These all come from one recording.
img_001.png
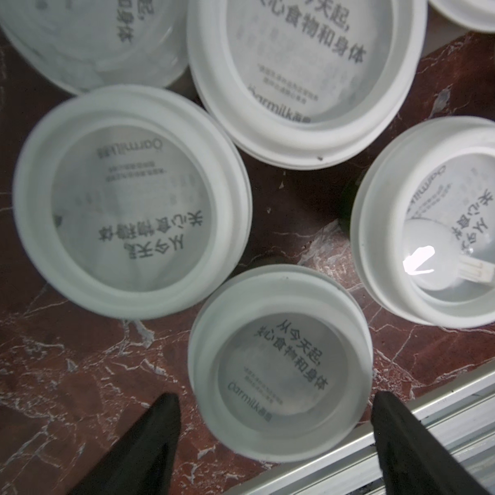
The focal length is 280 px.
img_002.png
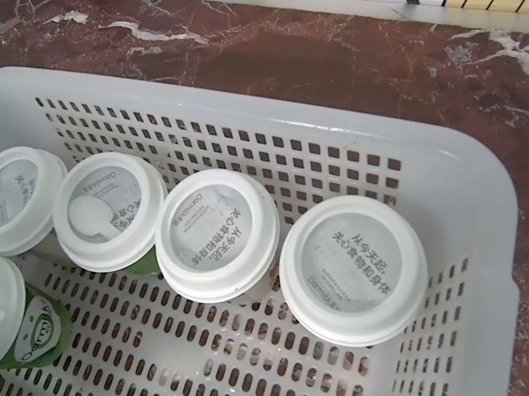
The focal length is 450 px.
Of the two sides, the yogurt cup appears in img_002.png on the right.
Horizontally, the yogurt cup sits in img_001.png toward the left.
